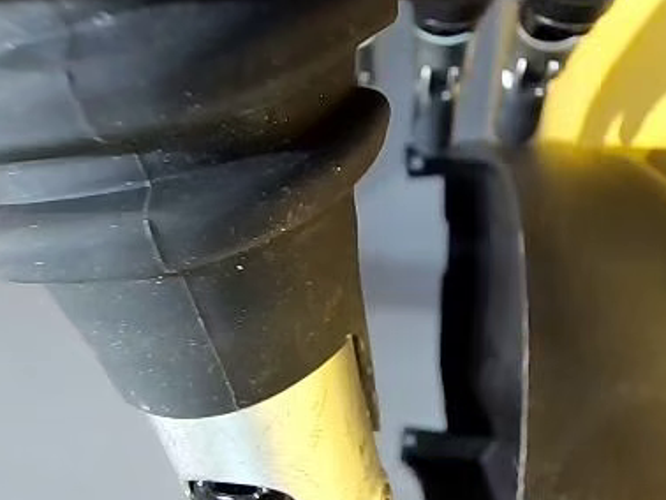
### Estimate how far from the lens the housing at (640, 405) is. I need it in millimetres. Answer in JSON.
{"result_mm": 124}

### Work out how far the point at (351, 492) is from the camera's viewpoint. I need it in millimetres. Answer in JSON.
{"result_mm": 100}

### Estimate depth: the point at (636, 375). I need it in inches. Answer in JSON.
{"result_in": 5.0}

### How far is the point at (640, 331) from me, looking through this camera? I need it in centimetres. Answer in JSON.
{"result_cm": 13.0}

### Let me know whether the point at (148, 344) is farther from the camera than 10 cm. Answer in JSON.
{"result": false}

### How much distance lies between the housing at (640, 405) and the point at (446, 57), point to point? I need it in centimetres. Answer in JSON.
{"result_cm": 10.9}

